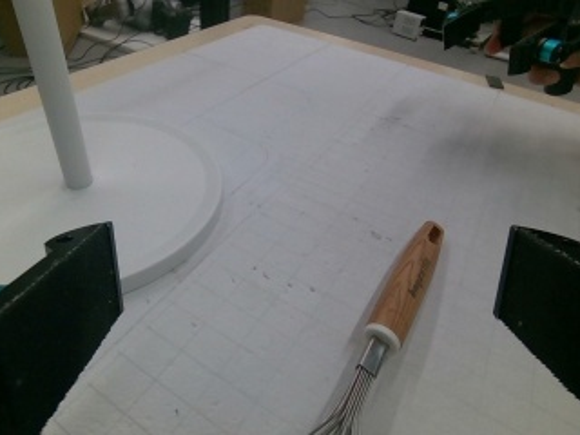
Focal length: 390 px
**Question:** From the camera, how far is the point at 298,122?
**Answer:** Around 413 millimeters

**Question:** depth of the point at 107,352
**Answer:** Around 196 millimeters

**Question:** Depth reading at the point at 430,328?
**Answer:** Around 237 millimeters

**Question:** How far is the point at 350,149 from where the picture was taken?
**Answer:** Around 384 millimeters

